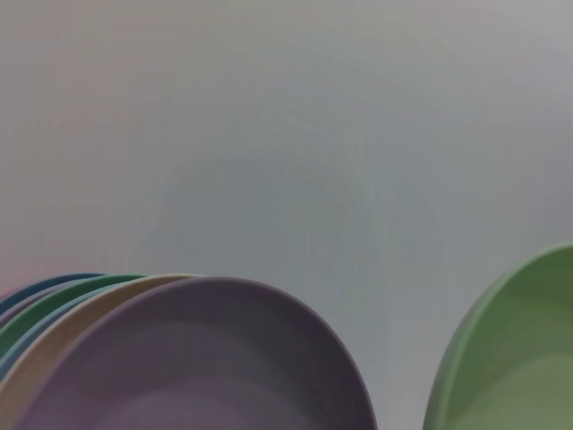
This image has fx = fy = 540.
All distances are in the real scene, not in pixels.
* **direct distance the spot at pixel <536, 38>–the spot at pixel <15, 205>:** 555 mm
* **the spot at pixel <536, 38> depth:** 610 mm
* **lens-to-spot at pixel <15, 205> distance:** 427 mm
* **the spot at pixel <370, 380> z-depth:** 507 mm
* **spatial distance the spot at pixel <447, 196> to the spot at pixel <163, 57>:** 304 mm
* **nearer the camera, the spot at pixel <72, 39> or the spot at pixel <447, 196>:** the spot at pixel <72, 39>
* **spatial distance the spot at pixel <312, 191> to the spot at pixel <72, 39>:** 237 mm
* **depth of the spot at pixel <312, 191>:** 507 mm
